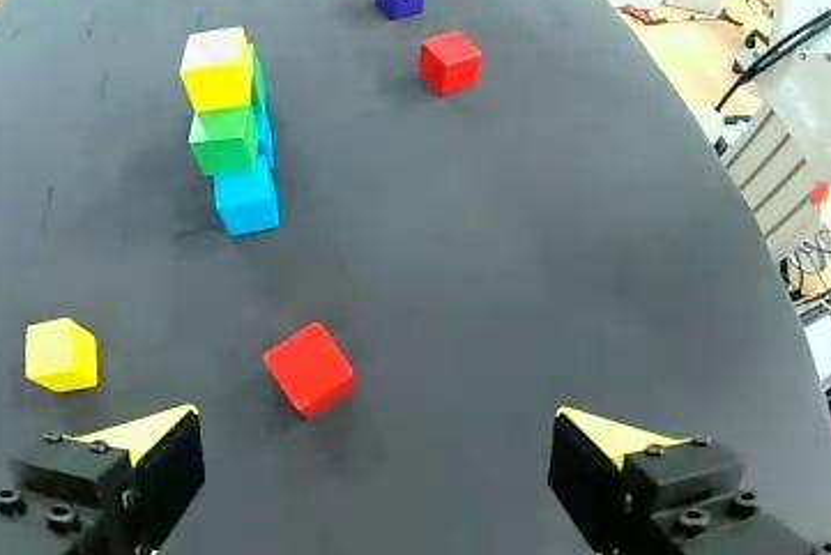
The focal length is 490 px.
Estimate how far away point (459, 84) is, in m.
0.320
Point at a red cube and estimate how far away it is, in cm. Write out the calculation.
Position in the image: (309, 365)
Endpoints: (289, 337), (332, 402)
Size in the image = sqrt((332 - 289)^2 + (402 - 337)^2) = 78 px
Real size ≈ 3.5 cm
Distance = focal length * real size / size in the image = 490 * 3.5 / 78 = 22.0 cm
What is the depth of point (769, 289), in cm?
25.2
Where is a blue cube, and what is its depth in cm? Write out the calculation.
Position in the image: (247, 203)
Endpoints: (218, 205), (276, 190)
Size in the image = sqrt((276 - 218)^2 + (205 - 190)^2) = 60 px
Real size ≈ 3.2 cm
Distance = focal length * real size / size in the image = 490 * 3.2 / 60 = 26.1 cm
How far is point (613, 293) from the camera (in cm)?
25.3
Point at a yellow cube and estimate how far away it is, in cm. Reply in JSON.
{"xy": [58, 344], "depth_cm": 20.5}
